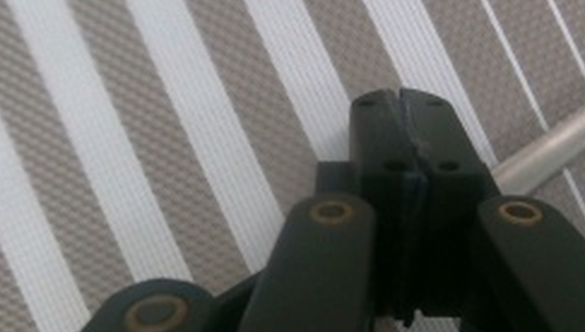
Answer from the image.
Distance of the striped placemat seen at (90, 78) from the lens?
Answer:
117 mm
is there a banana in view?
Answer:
No, no banana.
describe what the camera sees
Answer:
A robot gripper is over a striped woven surface, with a plain rod-like object off to the right.
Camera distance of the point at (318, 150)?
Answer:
111 mm
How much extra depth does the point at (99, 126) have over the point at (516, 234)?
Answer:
44 mm
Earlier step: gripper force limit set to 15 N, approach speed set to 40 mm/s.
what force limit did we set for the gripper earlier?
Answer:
The gripper force limit was set to 15 N.
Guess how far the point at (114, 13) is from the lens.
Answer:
117 mm
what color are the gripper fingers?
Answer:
The gripper fingers are black.
